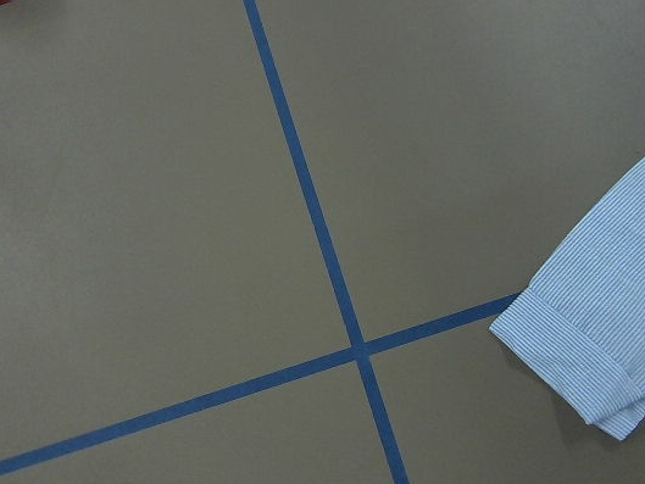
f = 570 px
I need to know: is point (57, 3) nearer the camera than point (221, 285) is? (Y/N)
N.
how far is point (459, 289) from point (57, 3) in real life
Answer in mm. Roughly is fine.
443 mm.
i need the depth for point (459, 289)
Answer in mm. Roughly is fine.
431 mm.
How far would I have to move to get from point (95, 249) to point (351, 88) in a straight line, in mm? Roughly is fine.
249 mm.
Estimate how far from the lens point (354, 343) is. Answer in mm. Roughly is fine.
428 mm.
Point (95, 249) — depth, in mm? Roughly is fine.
464 mm.
